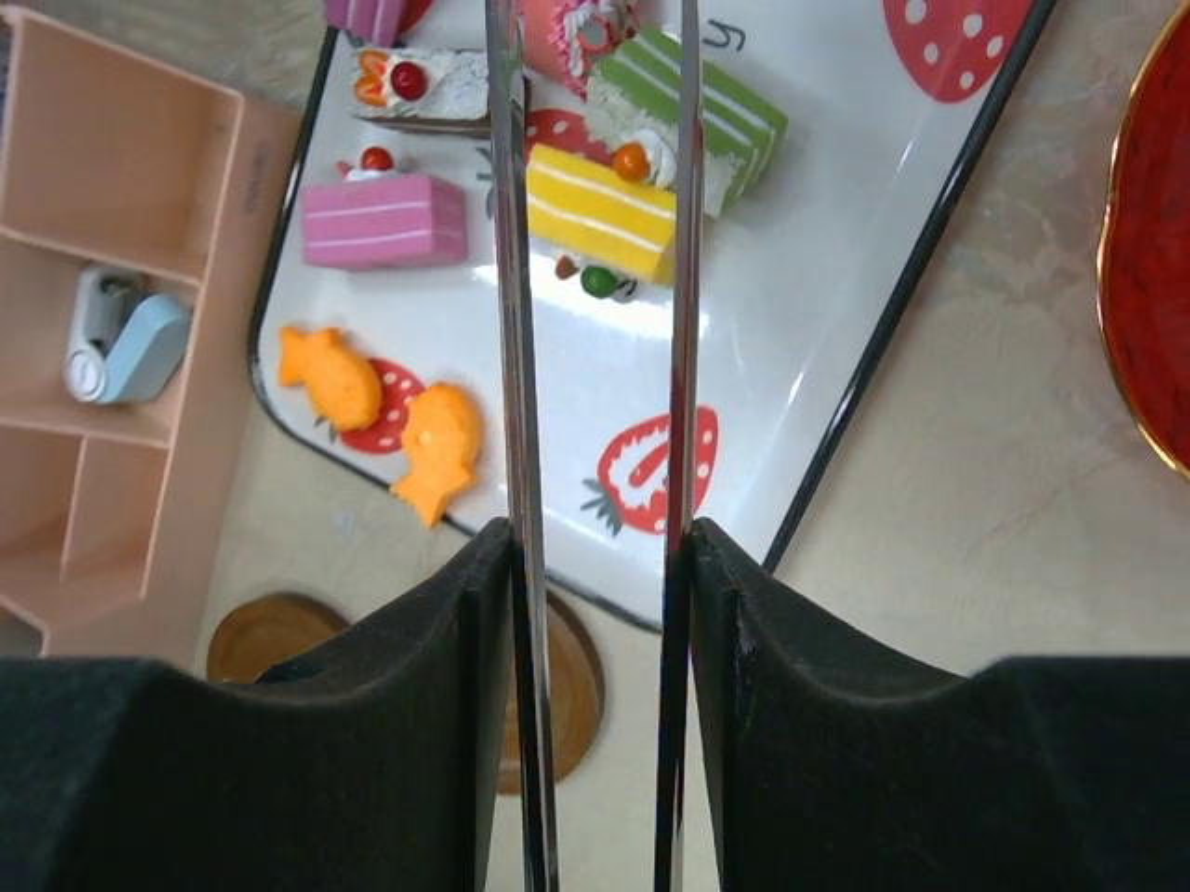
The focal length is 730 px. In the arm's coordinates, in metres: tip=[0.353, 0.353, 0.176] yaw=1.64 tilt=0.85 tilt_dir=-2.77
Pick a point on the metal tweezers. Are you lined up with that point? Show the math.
Metal tweezers: pixel (530, 617)
Going straight down, the gripper lands at: (730, 461)
Error right in the image: about -0.002 m
Error up in the image: about -0.009 m
Image right, in the arm's axes = (cos(yaw), sin(yaw)) = (cos(1.64), sin(1.64)) = (-0.069, 0.998)
Image up, in the arm's axes = (-sin(yaw), cos(yaw)) = (-0.998, -0.069)
Move = error right * image right + error up * image up = -0.002 * (-0.069, 0.998) + (-0.009) * (-0.998, -0.069) = (0.009, -0.001) m
New position = tip + move = (0.353, 0.353) + (0.009, -0.001) = (0.362, 0.352) m
Length of the move = sqrt(0.009^2 + (-0.001)^2) = 0.009 m
Lined up (within 0.02 m)? 0.009 < 0.02, so yes
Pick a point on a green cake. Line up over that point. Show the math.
Green cake: pixel (634, 84)
Going straight down, the gripper lands at: (730, 461)
Error right in the image: about -0.026 m
Error up in the image: about 0.134 m
Image right, in the arm's axes = (cos(yaw), sin(yaw)) = (cos(1.64), sin(1.64)) = (-0.069, 0.998)
Image up, in the arm's axes = (-sin(yaw), cos(yaw)) = (-0.998, -0.069)
Move = error right * image right + error up * image up = -0.026 * (-0.069, 0.998) + 0.134 * (-0.998, -0.069) = (-0.132, -0.035) m
New position = tip + move = (0.353, 0.353) + (-0.132, -0.035) = (0.221, 0.318) m
Length of the move = sqrt((-0.132)^2 + (-0.035)^2) = 0.137 m
Lined up to begin with (within 0.02 m)? 0.137 >= 0.02, so no
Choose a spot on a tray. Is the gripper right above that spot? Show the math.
Tray: pixel (815, 261)
Going straight down, the gripper lands at: (730, 461)
Error right in the image: about 0.032 m
Error up in the image: about 0.077 m
Image right, in the arm's axes = (cos(yaw), sin(yaw)) = (cos(1.64), sin(1.64)) = (-0.069, 0.998)
Image up, in the arm's axes = (-sin(yaw), cos(yaw)) = (-0.998, -0.069)
Move = error right * image right + error up * image up = 0.032 * (-0.069, 0.998) + 0.077 * (-0.998, -0.069) = (-0.079, 0.027) m
New position = tip + move = (0.353, 0.353) + (-0.079, 0.027) = (0.274, 0.380) m
Length of the move = sqrt((-0.079)^2 + 0.027^2) = 0.083 m
Lined up (within 0.02 m)? 0.083 >= 0.02, so no
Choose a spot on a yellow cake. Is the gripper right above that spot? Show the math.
Yellow cake: pixel (605, 218)
Going straight down, the gripper lands at: (730, 461)
Error right in the image: about -0.041 m
Error up in the image: about 0.092 m
Image right, in the arm's axes = (cos(yaw), sin(yaw)) = (cos(1.64), sin(1.64)) = (-0.069, 0.998)
Image up, in the arm's axes = (-sin(yaw), cos(yaw)) = (-0.998, -0.069)
Move = error right * image right + error up * image up = -0.041 * (-0.069, 0.998) + 0.092 * (-0.998, -0.069) = (-0.089, -0.047) m
New position = tip + move = (0.353, 0.353) + (-0.089, -0.047) = (0.264, 0.306) m
Length of the move = sqrt((-0.089)^2 + (-0.047)^2) = 0.101 m
Lined up (within 0.02 m)? 0.101 >= 0.02, so no
